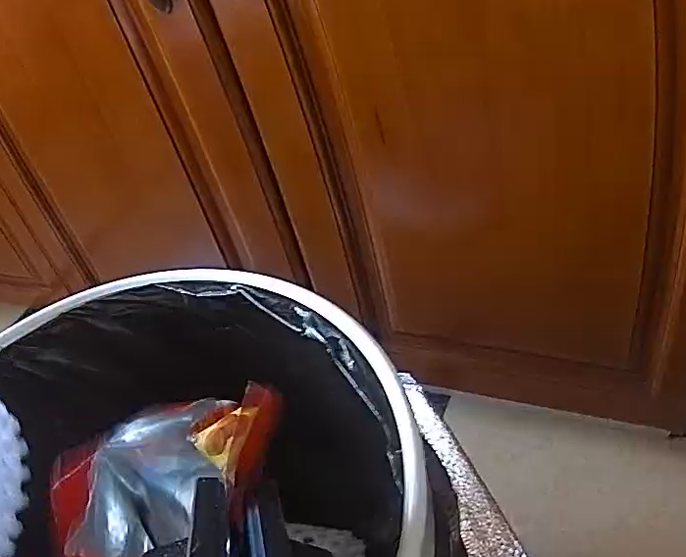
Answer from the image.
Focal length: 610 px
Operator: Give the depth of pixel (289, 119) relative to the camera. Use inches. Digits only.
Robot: 21.5
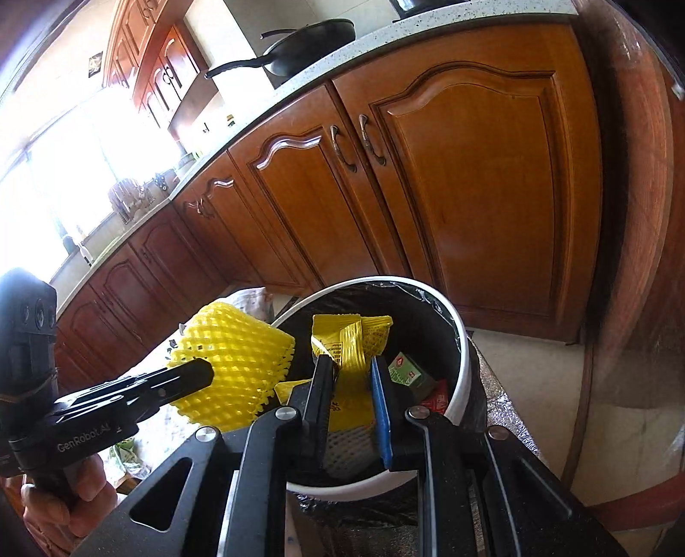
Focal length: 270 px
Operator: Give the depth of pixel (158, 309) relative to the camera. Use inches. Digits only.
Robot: 51.1
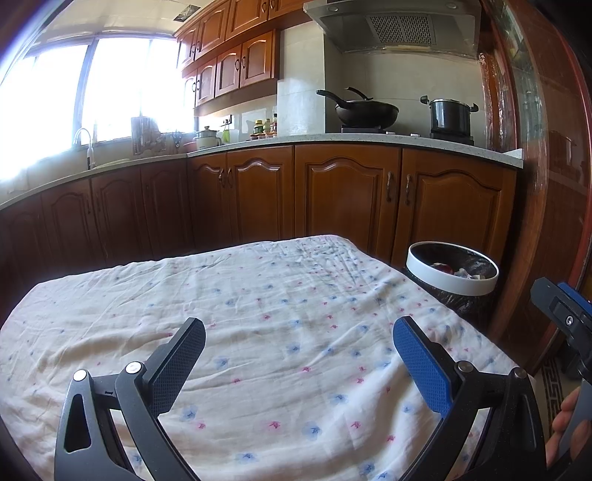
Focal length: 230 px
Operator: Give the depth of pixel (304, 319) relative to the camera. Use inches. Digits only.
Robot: 11.5
